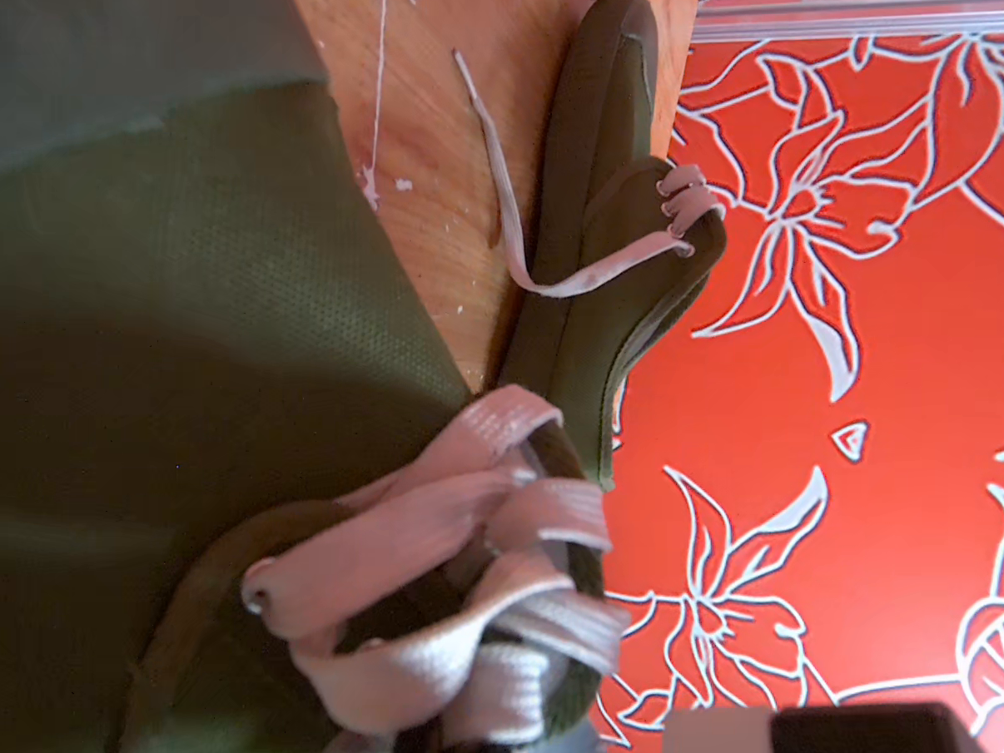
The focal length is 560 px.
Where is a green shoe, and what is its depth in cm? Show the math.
Location: (594, 319)
Edge pixels: (540, 223), (714, 263)
Apparent size = sqrt((714 - 540)^2 + (263 - 223)^2) = 179 px
Physical size: about 8.6 cm
Distance from the camera = focal length * physical size / apparent size = 560 * 8.6 / 179 = 26.9 cm
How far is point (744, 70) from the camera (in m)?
0.689
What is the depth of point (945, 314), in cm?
60.2
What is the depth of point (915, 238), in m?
0.614
